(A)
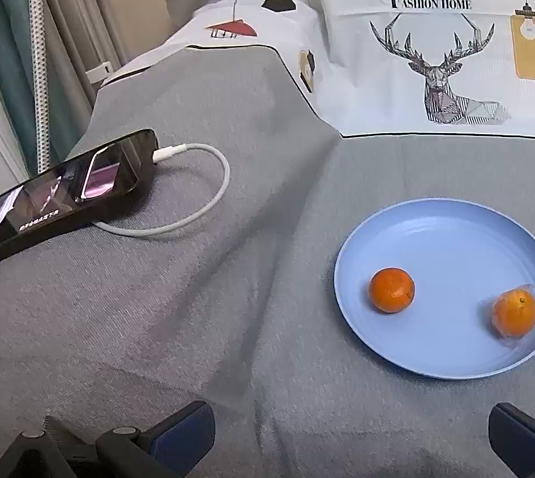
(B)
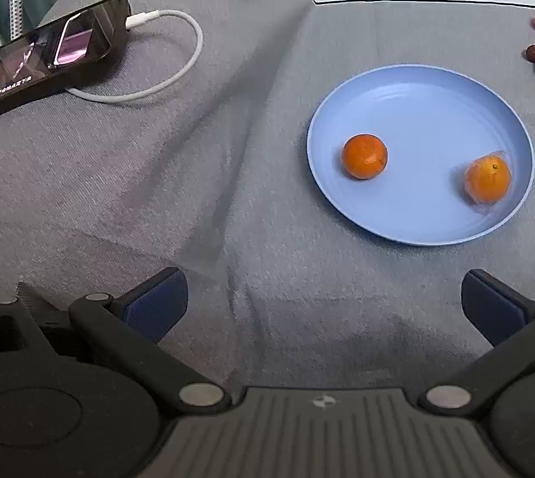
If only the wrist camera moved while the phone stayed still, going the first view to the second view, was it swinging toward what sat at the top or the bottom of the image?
the bottom
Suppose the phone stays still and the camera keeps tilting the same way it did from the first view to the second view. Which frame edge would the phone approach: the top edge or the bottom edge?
the top edge
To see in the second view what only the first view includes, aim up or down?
up
